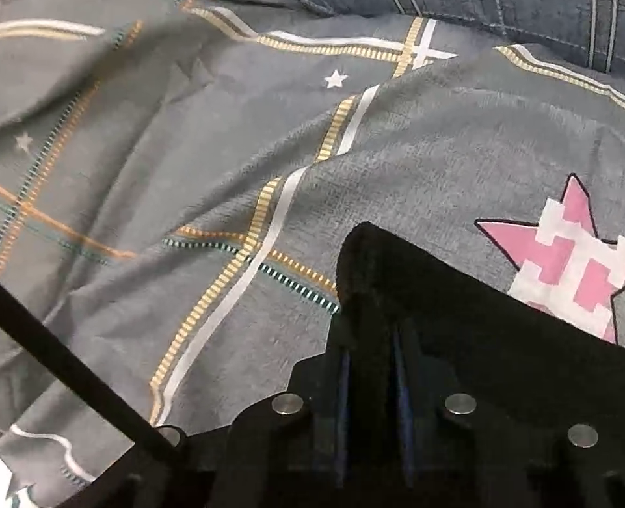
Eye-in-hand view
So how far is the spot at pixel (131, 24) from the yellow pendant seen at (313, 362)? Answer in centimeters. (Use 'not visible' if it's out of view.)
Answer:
not visible
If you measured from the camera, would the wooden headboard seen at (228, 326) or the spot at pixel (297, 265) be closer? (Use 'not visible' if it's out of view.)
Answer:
not visible
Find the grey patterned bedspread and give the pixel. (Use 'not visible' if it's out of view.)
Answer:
(164, 137)
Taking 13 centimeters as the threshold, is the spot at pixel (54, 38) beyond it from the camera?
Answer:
yep
